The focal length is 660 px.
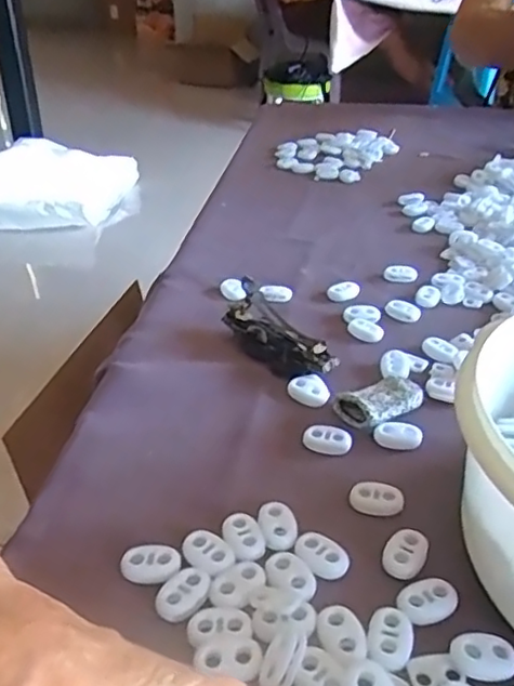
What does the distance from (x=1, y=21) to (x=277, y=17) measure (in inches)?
40.93

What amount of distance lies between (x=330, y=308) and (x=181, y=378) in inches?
4.61

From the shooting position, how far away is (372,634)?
0.23 metres

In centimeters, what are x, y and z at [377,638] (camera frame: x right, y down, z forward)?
(4.1, 10.1, 22.7)

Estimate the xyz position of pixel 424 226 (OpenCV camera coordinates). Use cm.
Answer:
(13.5, -9.4, 52.8)

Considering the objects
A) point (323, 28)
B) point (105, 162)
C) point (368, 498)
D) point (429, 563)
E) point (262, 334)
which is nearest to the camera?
point (429, 563)

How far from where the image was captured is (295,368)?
1.174 ft

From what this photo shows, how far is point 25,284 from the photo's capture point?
1757 millimetres

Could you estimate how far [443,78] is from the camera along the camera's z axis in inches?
99.74

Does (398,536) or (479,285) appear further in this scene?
(479,285)

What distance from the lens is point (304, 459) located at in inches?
12.25

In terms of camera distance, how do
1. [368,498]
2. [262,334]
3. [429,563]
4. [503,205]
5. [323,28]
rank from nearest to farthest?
[429,563] → [368,498] → [262,334] → [503,205] → [323,28]

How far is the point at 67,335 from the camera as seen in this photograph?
1.70 metres

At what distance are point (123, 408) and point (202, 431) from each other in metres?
0.05

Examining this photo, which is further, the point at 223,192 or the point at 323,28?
the point at 323,28

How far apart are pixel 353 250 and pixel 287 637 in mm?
325

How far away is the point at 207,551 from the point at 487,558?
0.342 feet

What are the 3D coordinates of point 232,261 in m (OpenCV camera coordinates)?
(-0.018, -0.060, 0.488)

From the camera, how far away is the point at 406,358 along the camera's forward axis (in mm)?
369

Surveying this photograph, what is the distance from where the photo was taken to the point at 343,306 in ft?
1.40

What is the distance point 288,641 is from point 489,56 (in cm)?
75.2

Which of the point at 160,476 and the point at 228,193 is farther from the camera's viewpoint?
the point at 228,193

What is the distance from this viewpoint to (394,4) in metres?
2.18
